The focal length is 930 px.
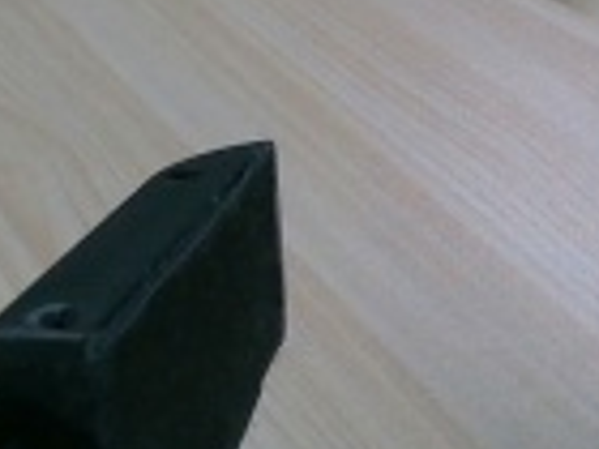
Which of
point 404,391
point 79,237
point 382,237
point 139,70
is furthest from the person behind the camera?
point 139,70

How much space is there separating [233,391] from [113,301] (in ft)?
0.066

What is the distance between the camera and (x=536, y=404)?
0.157 m

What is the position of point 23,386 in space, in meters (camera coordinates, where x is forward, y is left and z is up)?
(0.071, 0.018, -0.011)

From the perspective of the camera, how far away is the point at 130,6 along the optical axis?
27.0 cm

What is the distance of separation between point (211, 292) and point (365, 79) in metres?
0.144

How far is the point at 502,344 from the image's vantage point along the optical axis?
0.166m

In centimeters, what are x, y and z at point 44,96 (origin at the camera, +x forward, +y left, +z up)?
(25.6, 6.2, 3.3)

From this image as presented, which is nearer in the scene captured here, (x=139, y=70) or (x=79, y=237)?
(x=79, y=237)

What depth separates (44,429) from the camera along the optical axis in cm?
7.1

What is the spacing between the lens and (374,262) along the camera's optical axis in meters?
0.187

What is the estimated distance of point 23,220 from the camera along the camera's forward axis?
0.230m

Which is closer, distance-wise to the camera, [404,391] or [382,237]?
[404,391]

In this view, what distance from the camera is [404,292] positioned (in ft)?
0.593

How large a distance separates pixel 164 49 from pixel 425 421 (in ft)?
0.434

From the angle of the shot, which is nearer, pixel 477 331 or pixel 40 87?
pixel 477 331

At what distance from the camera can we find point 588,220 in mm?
175

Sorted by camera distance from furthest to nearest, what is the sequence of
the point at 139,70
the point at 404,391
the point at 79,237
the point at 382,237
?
the point at 139,70 > the point at 79,237 > the point at 382,237 > the point at 404,391

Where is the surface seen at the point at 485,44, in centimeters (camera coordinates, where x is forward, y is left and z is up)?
(21.4, -4.3, 4.2)

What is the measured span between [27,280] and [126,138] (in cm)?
3.9

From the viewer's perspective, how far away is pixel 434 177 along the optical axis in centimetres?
19.5

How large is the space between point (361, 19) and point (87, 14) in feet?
0.270
